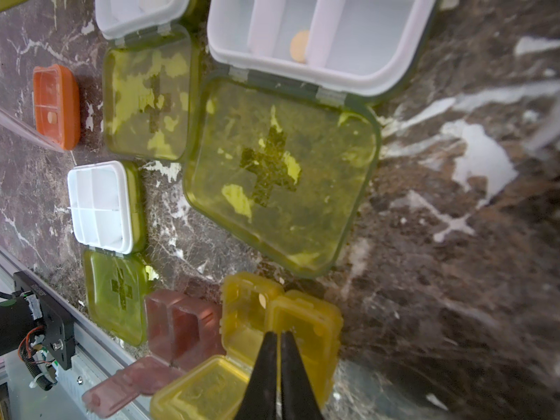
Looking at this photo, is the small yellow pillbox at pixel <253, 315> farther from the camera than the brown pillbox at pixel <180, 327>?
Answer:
No.
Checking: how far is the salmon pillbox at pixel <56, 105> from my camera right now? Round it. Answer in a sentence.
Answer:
It's about 21 centimetres away.
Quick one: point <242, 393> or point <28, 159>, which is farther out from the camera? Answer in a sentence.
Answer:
The farther one is point <28, 159>.
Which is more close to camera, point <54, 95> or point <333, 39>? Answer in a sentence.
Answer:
Point <333, 39> is in front.
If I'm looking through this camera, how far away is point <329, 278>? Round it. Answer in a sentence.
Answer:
The depth is 11 centimetres.
